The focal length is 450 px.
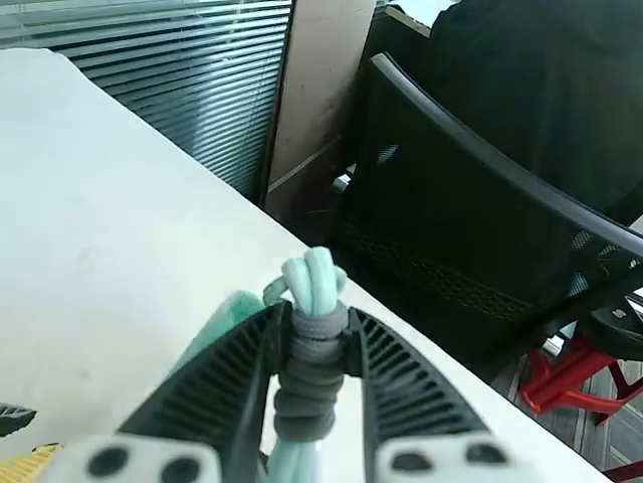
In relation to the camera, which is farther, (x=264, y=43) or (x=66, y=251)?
(x=264, y=43)

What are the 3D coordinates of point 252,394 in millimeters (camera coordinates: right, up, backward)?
(-17, -32, -96)

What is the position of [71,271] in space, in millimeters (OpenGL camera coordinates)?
(-256, -29, -447)

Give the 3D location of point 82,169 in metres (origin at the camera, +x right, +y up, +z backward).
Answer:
(-0.294, 0.085, -0.537)

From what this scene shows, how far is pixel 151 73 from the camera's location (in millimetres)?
889

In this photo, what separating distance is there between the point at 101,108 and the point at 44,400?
1.343ft

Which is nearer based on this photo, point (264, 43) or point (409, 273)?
point (409, 273)

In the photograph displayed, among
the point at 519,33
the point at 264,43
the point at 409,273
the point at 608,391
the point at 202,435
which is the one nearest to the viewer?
the point at 202,435

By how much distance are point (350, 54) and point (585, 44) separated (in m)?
0.835

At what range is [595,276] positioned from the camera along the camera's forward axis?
62.3 centimetres

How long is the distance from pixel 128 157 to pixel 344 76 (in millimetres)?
943

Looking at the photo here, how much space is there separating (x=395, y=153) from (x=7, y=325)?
20.22 inches

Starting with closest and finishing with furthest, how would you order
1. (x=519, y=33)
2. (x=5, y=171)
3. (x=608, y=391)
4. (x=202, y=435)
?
1. (x=202, y=435)
2. (x=5, y=171)
3. (x=519, y=33)
4. (x=608, y=391)

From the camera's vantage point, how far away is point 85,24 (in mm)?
732

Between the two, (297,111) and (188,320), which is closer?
(188,320)

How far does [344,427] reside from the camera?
17.07 inches

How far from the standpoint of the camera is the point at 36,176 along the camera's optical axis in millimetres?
509

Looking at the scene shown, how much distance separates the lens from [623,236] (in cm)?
54.5

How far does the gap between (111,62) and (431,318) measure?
73.7 cm

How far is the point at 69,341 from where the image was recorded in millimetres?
402

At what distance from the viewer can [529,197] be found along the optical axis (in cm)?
55.3

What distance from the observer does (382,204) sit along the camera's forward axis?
784 mm

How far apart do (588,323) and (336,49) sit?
102.9cm
